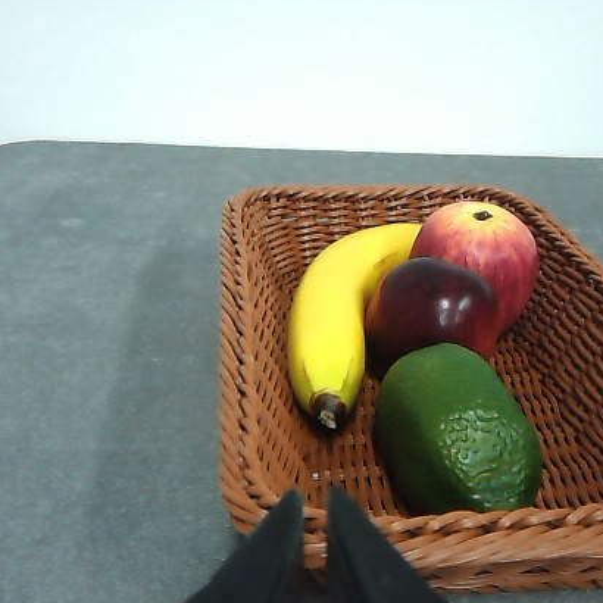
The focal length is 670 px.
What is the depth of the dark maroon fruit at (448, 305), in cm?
31.4
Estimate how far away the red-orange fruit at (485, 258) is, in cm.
36.6
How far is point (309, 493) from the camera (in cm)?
28.1
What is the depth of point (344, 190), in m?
0.433
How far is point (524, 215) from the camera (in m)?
0.418
